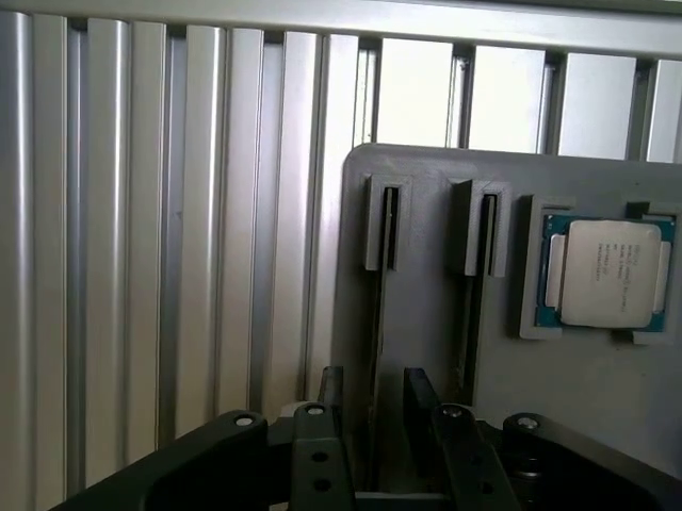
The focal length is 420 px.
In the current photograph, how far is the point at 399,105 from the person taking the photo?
0.578 ft

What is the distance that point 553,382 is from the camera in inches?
7.11

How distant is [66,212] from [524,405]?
0.21m

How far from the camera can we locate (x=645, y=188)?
17.5 cm

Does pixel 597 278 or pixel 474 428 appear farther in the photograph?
pixel 597 278

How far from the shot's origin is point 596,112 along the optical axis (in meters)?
0.18

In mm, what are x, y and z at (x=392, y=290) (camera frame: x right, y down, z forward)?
(22, 12, 176)

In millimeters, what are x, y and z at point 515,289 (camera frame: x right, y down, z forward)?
(74, 12, 176)

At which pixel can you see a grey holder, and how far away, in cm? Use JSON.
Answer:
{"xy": [426, 351], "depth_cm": 17.8}

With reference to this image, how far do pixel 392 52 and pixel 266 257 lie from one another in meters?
0.10

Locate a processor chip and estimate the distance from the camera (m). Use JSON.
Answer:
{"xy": [604, 270], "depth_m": 0.163}

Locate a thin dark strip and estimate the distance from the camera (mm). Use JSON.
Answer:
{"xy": [382, 309], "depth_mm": 157}

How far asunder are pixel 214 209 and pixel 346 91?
75 mm

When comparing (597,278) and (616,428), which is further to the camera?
(616,428)

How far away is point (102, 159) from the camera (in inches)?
6.90

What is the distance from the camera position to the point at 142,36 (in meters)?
0.17

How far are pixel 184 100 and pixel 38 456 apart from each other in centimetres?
16.9

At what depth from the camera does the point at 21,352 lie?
180mm

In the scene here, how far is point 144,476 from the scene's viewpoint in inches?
3.10
